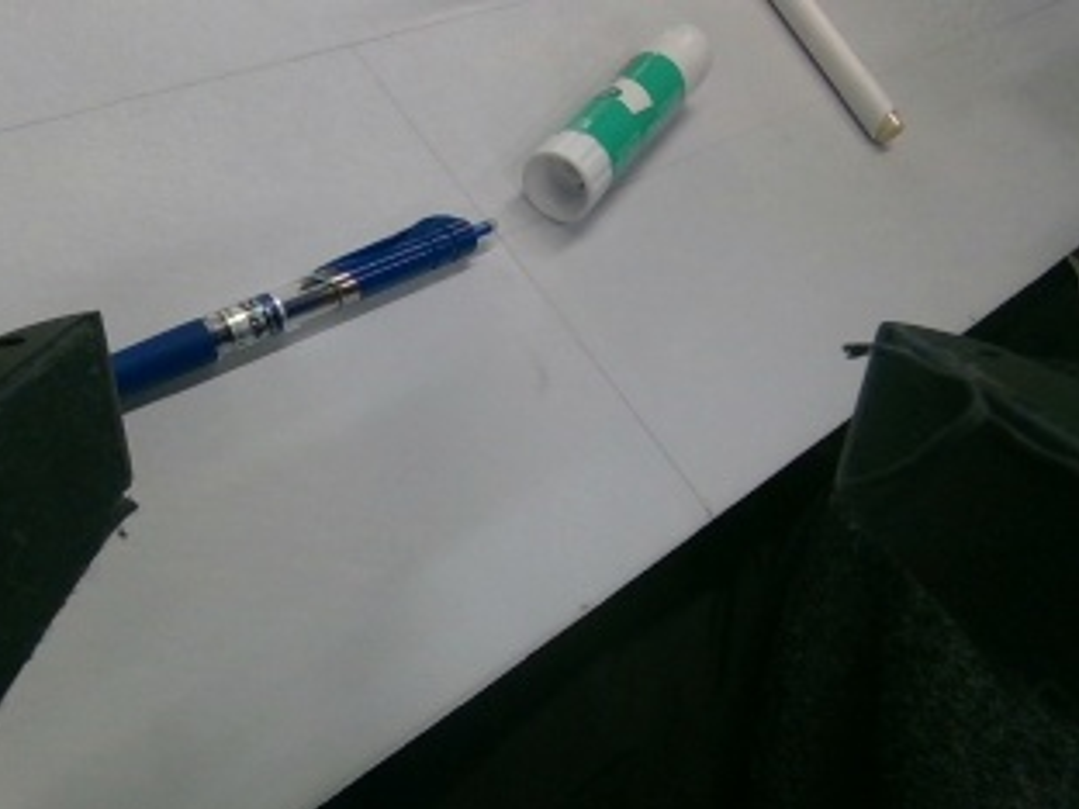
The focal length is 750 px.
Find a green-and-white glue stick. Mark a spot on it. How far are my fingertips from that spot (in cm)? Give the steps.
Where the fingertips would meet: at (465, 382), depth ≈ 10.8 cm
Green-and-white glue stick: at (582, 160), depth ≈ 23.0 cm
Forward = object depth - fingertip depth = 23.0 - 10.8 = 12.2 cm
Right of the fingertips ≈ 4.1 cm
Down from the fingertips ≈ -7.3 cm
Distance = sqrt(forward^2 + right^2 + down^2) = sqrt(12.2^2 + 4.1^2 + (-7.3)^2) = 14.8 cm
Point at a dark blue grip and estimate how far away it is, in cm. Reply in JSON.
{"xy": [174, 354], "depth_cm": 18.5}
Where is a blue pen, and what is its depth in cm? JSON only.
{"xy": [434, 243], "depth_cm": 22.1}
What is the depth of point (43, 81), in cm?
22.4
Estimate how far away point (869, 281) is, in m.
0.272
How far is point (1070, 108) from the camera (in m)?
0.360
